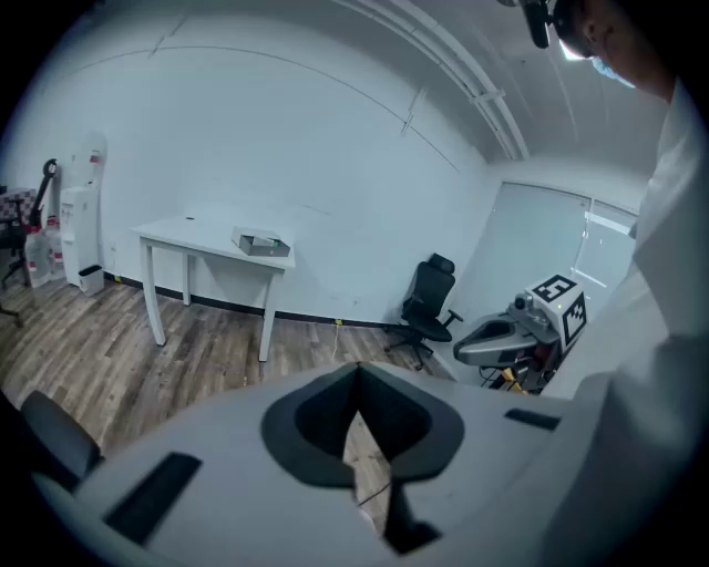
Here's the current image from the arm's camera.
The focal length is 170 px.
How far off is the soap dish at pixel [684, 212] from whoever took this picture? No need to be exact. This photo doesn't show any soap dish.
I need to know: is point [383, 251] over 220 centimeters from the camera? No.
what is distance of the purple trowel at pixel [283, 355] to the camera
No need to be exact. I'd need a view that shows the purple trowel, and this one doesn't.
